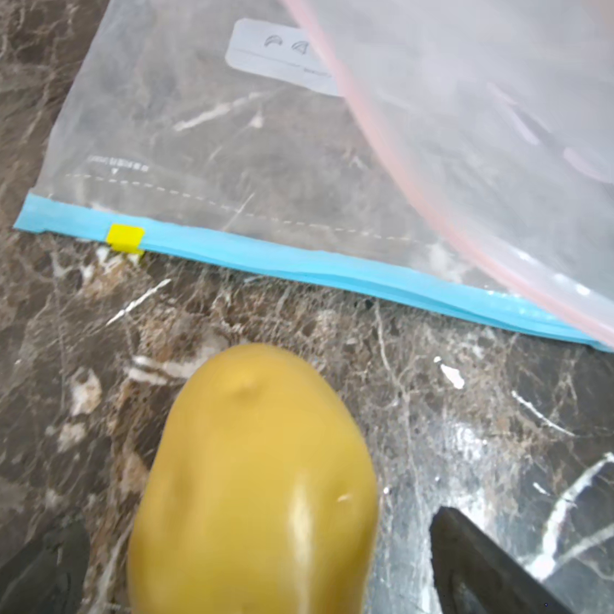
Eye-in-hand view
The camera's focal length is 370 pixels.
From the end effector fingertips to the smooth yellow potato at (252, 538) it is 0.010 m.
